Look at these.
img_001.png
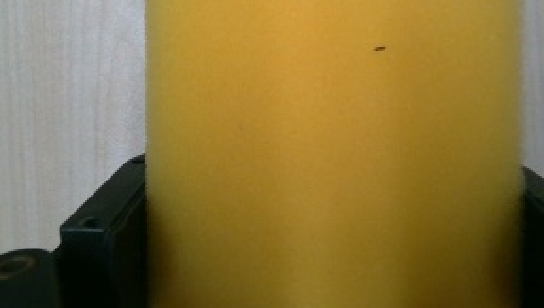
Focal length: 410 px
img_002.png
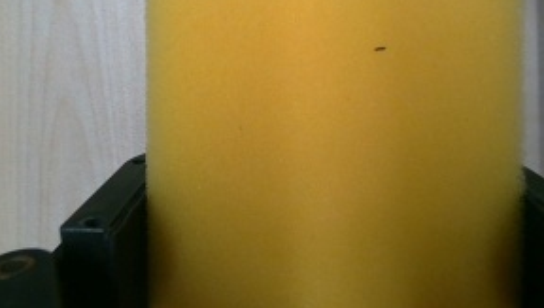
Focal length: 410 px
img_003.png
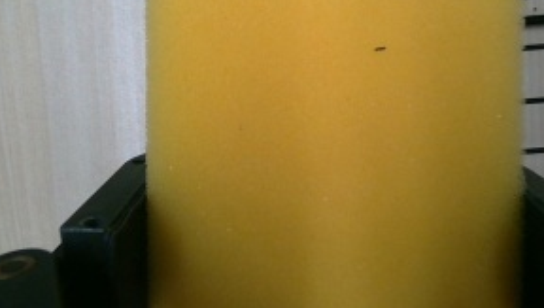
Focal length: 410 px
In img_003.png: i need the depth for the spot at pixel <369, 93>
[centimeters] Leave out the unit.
6.0

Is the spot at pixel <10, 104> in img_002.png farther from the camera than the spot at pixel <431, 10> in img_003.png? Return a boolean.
true

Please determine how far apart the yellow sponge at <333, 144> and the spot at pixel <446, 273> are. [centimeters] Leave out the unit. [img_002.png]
2.6

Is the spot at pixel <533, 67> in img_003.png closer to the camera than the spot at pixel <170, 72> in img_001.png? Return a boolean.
false

